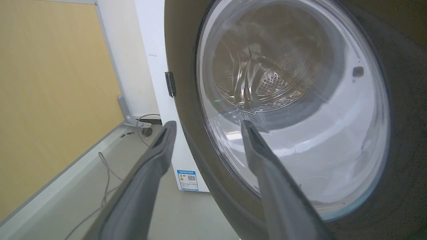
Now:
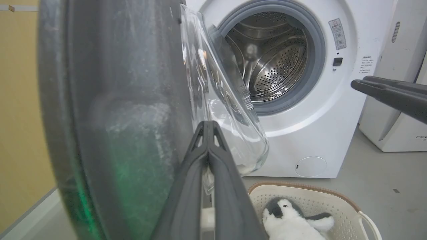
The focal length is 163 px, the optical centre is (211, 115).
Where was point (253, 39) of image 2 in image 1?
[255, 37]
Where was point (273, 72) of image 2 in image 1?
[276, 76]
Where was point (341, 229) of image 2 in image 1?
out of view
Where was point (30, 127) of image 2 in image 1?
out of view
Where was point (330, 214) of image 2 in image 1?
out of view
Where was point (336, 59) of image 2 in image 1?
[360, 66]
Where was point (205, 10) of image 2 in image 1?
out of view
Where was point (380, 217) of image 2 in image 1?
out of view
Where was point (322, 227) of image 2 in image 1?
out of view
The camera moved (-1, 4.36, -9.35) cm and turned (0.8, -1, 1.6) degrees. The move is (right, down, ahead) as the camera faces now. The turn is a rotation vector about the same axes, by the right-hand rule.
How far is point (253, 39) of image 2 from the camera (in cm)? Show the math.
Match in image 1: (255, 37)
Lens distortion: small
Corrected for the turn = (255, 37) rotated by (-0.8, 1, -1.6) degrees = (256, 38)
Disparity in x = 256 - 253 = 3 px, too small to triangulate
Depth: about 77.9 cm
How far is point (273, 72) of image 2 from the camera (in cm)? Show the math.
Match in image 1: (276, 76)
Lens distortion: small
Corrected for the turn = (276, 76) rotated by (-0.8, 1, -1.6) degrees = (278, 76)
Disparity in x = 278 - 273 = 5 px, too small to triangulate
Depth: about 82.8 cm
